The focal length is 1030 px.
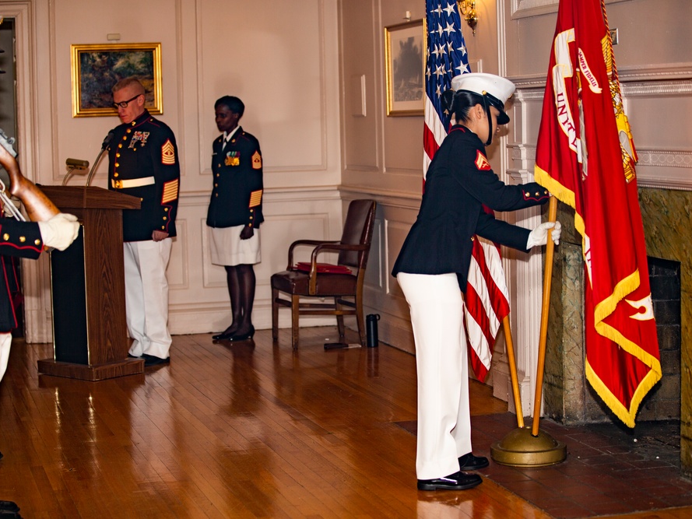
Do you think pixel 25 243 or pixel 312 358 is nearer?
pixel 25 243

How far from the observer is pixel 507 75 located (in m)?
5.74

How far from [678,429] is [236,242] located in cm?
391

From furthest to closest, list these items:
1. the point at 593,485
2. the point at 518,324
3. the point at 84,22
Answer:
1. the point at 84,22
2. the point at 518,324
3. the point at 593,485

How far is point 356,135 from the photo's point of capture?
27.8 feet

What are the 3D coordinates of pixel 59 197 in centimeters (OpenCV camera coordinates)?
(-187, -41, 676)

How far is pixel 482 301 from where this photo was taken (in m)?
4.84

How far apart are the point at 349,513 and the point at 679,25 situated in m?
2.54

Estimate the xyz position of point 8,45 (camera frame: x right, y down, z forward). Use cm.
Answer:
(-294, -186, 901)

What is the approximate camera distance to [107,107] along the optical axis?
8324 millimetres

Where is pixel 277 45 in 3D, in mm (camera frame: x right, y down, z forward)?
(-571, -1784, 8613)

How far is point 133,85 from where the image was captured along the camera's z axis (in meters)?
7.20

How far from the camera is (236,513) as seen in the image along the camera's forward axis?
13.7 feet

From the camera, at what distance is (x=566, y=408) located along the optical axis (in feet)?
17.5

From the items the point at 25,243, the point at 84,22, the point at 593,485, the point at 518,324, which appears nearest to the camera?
the point at 25,243

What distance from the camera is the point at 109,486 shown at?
180 inches

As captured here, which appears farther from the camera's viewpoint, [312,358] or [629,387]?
[312,358]

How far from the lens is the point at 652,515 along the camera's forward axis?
398 cm

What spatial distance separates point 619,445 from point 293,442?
160 cm

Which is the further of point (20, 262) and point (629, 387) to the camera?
point (20, 262)

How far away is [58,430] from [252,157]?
3.06 m

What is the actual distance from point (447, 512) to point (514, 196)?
1.30 meters

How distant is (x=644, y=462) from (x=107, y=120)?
5324 mm
